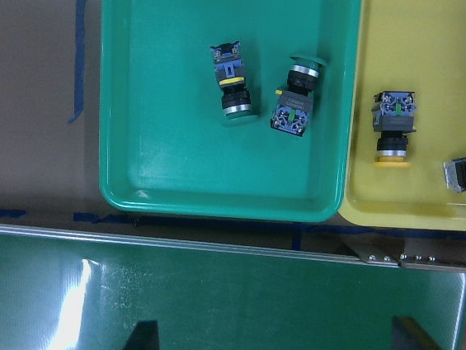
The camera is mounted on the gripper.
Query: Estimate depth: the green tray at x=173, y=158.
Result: around 41.3 cm
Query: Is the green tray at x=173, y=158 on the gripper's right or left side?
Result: left
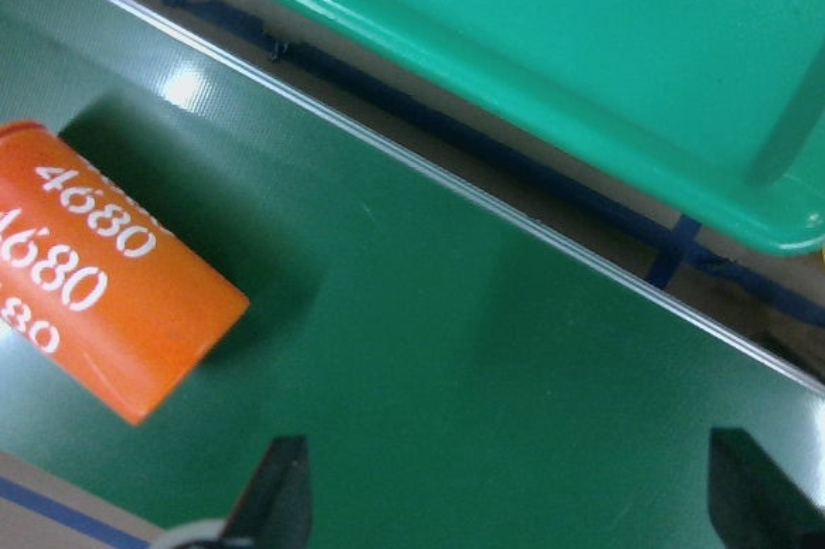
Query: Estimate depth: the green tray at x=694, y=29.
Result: around 25.1 cm
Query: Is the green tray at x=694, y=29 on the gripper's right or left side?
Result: right
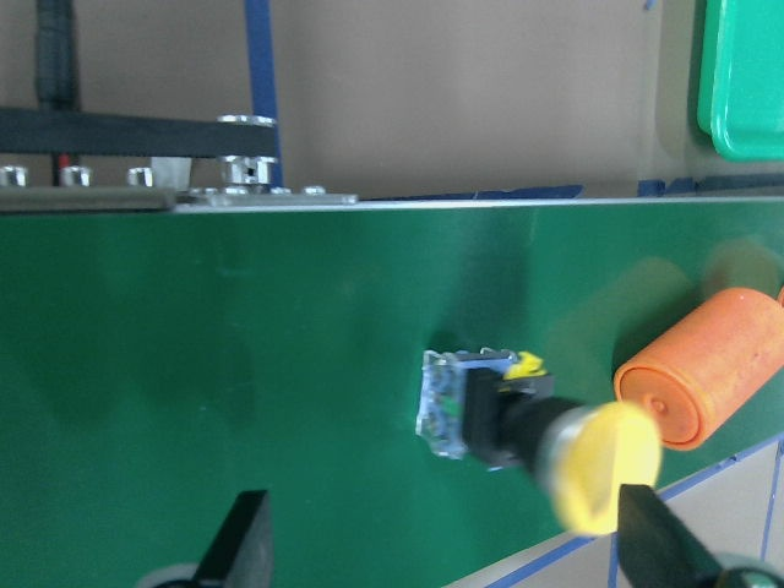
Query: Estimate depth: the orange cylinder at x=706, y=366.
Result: around 25.2 cm
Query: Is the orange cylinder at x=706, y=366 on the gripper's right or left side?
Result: right
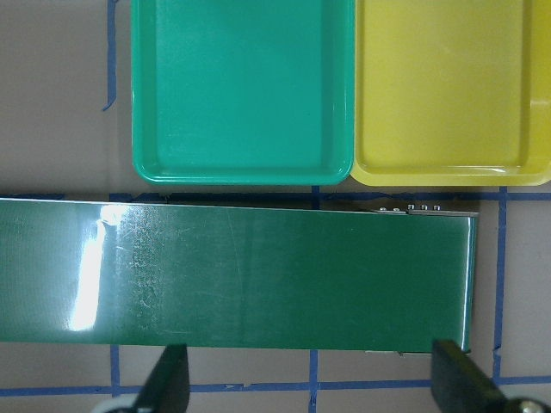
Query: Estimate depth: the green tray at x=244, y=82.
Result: around 47.4 cm
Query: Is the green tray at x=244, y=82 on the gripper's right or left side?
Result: left
